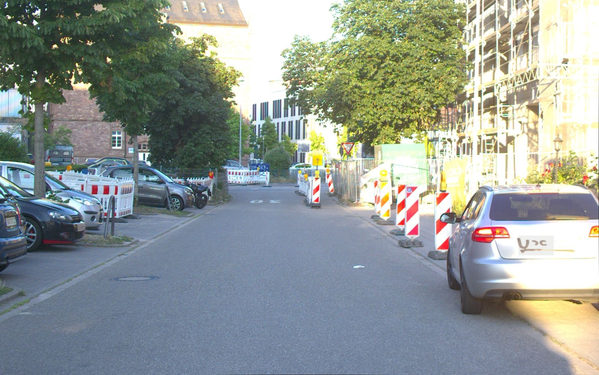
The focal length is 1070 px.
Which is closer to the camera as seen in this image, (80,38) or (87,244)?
(87,244)

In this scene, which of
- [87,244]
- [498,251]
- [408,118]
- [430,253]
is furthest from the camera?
[408,118]

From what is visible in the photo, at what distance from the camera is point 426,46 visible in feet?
156

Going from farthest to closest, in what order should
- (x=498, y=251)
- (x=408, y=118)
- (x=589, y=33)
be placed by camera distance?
(x=408, y=118) > (x=589, y=33) > (x=498, y=251)

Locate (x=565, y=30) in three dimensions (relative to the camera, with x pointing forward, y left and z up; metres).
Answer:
(34.13, -8.56, 4.84)

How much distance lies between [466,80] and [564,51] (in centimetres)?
1365

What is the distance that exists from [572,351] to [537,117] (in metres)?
35.1

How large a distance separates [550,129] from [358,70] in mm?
15644

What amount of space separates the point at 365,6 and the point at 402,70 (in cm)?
409

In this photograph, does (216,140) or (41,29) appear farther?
(216,140)

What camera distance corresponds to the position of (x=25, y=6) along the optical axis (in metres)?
20.3

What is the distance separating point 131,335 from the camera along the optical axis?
33.7ft

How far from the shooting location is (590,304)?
424 inches

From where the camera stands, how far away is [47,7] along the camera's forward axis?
20520 millimetres

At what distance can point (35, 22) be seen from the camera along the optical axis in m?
21.5

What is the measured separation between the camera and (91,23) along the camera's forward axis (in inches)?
825

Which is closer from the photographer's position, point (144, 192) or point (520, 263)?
point (520, 263)

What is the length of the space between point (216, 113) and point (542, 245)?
127ft

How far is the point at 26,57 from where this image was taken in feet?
66.5

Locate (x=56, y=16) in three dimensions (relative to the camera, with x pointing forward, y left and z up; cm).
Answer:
(2191, 493, 340)

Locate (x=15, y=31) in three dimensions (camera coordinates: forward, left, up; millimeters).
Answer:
(19517, 5154, 2765)

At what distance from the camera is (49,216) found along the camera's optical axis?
62.2 feet

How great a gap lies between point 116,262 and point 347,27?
33222mm
